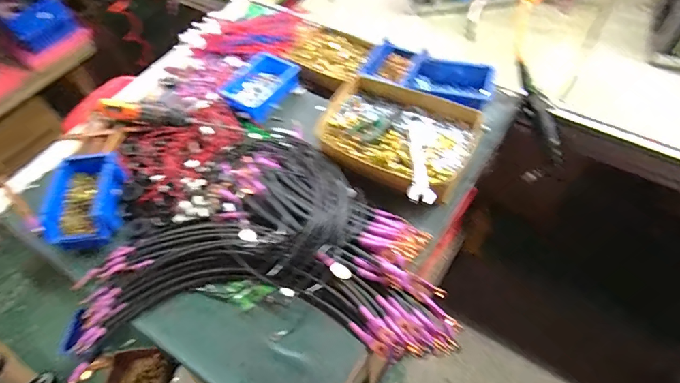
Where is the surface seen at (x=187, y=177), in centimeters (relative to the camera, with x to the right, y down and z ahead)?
(-28.1, -2.6, 78.0)

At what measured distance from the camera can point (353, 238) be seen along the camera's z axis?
25.76 inches

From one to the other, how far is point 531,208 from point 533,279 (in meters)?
0.258

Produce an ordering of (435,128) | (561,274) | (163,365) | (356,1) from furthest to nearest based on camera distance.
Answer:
1. (561,274)
2. (163,365)
3. (356,1)
4. (435,128)

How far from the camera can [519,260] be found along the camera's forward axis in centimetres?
154.2

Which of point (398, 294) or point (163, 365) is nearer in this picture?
point (398, 294)

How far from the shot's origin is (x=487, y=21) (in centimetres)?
102.6

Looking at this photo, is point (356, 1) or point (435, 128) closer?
point (435, 128)

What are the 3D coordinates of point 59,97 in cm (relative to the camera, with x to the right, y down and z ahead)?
(-112.0, -37.4, 169.5)

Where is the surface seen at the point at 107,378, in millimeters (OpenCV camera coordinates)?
(-703, 567, 1286)

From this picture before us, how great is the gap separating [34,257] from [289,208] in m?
1.377

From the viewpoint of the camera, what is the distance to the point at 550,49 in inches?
39.44

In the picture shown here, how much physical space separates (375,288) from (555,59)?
734 mm

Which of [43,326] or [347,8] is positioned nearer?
[347,8]

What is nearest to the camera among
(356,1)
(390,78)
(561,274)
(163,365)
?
(390,78)

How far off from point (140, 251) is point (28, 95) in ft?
4.424

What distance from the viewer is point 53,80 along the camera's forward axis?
166.2 cm

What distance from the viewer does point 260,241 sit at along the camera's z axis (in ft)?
2.220

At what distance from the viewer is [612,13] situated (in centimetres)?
104.8

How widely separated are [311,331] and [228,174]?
12.72 inches

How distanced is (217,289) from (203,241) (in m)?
0.087

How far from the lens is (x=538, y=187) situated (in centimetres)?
156.0

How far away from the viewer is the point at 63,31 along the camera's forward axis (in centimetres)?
163.0
